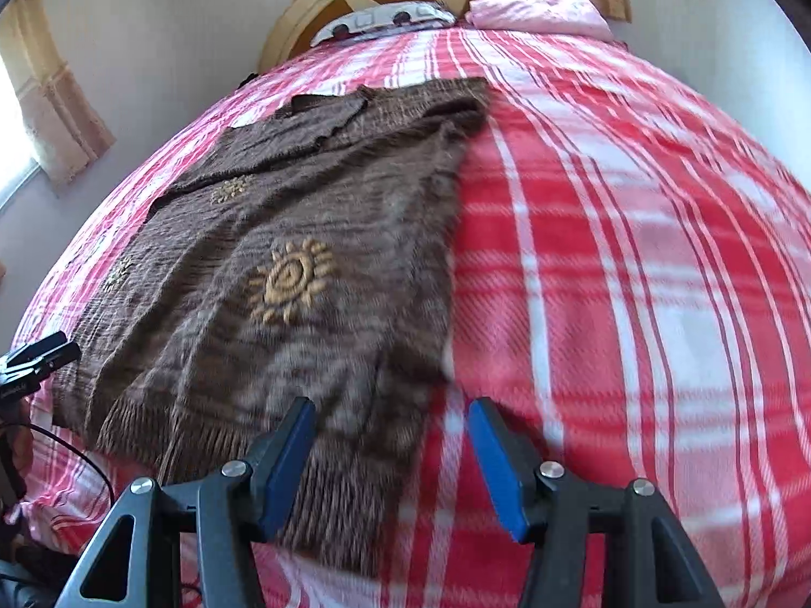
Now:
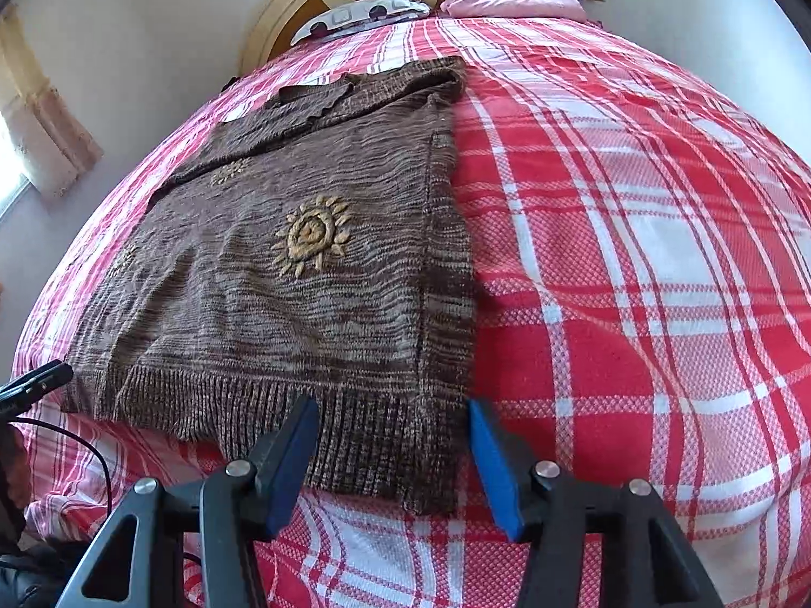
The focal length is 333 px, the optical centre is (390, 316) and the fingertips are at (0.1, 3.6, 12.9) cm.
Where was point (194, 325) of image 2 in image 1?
[175, 362]
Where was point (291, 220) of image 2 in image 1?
[274, 259]
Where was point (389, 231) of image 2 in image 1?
[365, 294]
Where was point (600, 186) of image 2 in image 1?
[629, 266]
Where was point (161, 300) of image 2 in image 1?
[146, 332]
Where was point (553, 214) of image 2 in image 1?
[574, 300]
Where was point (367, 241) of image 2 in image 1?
[340, 300]
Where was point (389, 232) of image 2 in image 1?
[365, 295]
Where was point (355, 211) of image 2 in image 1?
[338, 263]
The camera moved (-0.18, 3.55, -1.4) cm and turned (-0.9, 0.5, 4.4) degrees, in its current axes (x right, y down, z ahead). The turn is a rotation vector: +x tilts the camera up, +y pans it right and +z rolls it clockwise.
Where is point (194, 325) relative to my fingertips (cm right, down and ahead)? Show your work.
In image 1: (175, 362)
Lens distortion: too large to triangulate
Depth: about 17.4 cm
Right of the camera: about -11.8 cm
Down from the camera: about 0.5 cm
Offset = (right, down, depth) - fingertips = (-11.8, 0.5, 17.4) - (0.1, 3.6, 12.9) = (-11.9, -3.1, 4.5) cm
Between the fingers? no
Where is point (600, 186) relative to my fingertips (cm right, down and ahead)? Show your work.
In image 1: (629, 266)
Lens distortion: too large to triangulate
Depth: about 14.5 cm
Right of the camera: about 11.5 cm
Down from the camera: about -7.1 cm
Offset = (right, down, depth) - fingertips = (11.5, -7.1, 14.5) - (0.1, 3.6, 12.9) = (11.4, -10.7, 1.6) cm
Between the fingers? no
